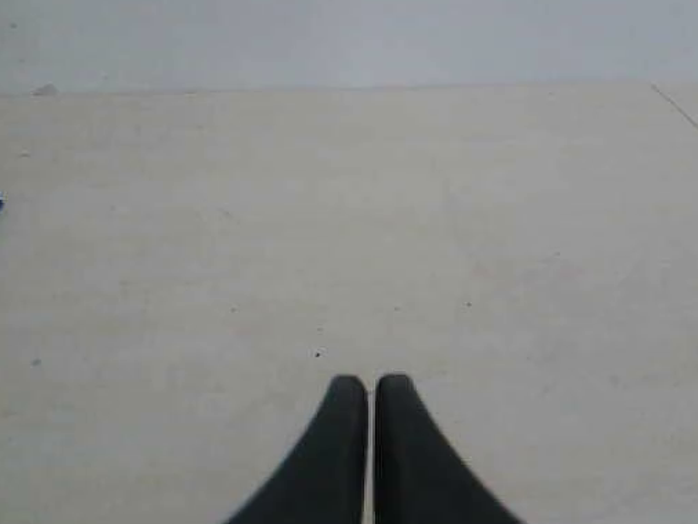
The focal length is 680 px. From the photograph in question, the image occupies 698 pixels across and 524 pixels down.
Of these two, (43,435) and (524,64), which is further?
(524,64)

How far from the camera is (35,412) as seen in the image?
1.130 feet

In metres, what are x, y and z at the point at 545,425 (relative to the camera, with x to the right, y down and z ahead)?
(0.096, 0.079, 0.331)

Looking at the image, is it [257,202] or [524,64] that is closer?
[257,202]

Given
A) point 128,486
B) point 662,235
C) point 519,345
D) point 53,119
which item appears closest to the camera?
point 128,486

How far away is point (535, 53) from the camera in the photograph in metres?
0.645

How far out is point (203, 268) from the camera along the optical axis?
43.5 centimetres

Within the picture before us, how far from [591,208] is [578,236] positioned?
0.131 feet

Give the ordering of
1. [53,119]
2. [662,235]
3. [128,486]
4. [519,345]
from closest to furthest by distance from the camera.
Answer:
[128,486] → [519,345] → [662,235] → [53,119]

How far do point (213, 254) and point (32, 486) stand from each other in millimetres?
177

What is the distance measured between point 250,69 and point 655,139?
0.373 metres

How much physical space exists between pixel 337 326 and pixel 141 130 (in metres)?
0.306

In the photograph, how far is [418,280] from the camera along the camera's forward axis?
1.383ft

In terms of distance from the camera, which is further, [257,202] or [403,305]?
[257,202]

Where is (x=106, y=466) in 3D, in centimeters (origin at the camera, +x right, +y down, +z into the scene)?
(-10.9, 9.2, 31.8)

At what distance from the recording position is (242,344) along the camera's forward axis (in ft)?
1.246

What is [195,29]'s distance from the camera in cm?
62.2

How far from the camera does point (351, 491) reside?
0.269 feet

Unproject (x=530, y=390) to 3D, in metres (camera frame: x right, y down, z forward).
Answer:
(0.093, 0.066, 0.349)

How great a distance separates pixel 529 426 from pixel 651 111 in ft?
1.346

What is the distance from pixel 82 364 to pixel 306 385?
12.0cm

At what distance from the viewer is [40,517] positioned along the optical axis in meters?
0.299

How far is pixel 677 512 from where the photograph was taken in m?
0.293
